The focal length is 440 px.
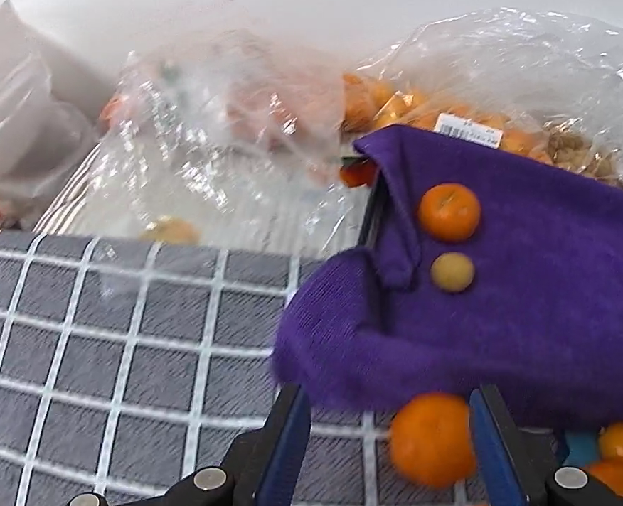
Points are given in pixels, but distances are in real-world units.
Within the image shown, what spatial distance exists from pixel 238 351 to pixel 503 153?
0.811 ft

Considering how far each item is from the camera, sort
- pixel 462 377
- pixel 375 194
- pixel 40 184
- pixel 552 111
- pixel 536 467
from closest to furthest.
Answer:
pixel 536 467 < pixel 462 377 < pixel 375 194 < pixel 552 111 < pixel 40 184

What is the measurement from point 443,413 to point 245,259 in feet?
0.47

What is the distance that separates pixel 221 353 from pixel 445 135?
233 millimetres

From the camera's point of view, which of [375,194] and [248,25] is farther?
[248,25]

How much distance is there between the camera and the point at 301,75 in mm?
336

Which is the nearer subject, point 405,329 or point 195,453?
point 195,453

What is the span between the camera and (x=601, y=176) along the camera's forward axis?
323mm

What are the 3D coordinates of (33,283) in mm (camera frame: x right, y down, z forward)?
(-171, 15, 227)

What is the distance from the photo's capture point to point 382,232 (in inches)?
10.51

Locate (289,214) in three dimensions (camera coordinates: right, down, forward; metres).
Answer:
(-0.014, -0.024, 0.277)

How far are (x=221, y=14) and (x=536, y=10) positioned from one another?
32.1cm

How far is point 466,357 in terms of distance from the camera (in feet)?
0.59

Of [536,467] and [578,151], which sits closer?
[536,467]

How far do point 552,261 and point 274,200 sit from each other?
0.20 metres

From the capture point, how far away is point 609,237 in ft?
0.99

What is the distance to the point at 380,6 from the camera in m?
0.38

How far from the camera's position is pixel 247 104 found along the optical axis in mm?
298

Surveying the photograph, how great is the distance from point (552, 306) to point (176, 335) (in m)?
0.23

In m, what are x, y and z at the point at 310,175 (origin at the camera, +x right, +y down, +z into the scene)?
(-0.001, -0.050, 0.281)

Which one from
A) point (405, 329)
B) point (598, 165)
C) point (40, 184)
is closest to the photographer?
point (405, 329)

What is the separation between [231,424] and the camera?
19.3 cm

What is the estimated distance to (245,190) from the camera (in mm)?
280
